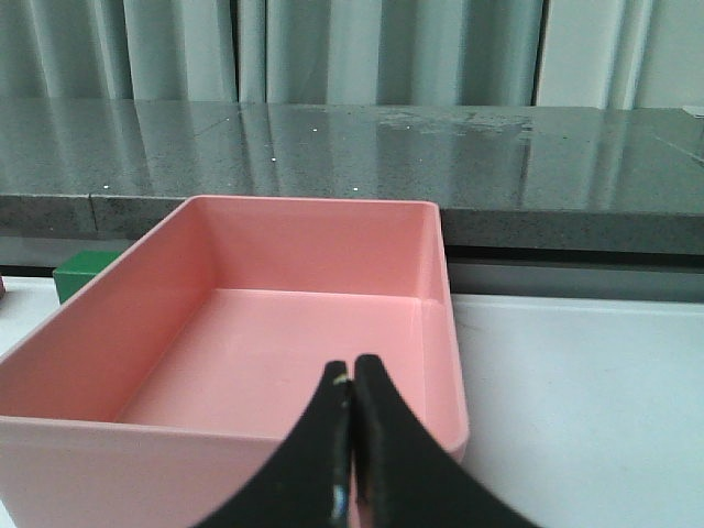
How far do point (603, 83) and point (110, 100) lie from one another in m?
1.003

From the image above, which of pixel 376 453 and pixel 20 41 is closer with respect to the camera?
pixel 376 453

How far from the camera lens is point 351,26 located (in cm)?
111.3

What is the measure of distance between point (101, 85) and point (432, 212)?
100.4cm

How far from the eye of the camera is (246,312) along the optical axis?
518 mm

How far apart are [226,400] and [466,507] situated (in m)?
0.360

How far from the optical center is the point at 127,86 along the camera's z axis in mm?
1187

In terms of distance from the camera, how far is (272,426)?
37.5cm

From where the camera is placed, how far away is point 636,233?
1.681ft

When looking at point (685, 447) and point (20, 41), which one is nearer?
point (685, 447)

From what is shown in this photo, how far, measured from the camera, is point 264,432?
368mm

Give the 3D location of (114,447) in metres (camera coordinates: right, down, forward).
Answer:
(-0.102, 0.086, 0.239)

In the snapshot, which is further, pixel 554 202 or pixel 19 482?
pixel 554 202

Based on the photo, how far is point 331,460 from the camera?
0.075 m

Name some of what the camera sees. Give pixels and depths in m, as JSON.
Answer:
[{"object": "pink bin", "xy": [221, 435], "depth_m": 0.231}]

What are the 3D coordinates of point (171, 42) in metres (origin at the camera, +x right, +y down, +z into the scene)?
(-0.378, -0.445, 1.162)

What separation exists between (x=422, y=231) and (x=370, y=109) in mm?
613

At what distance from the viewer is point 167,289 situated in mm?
463
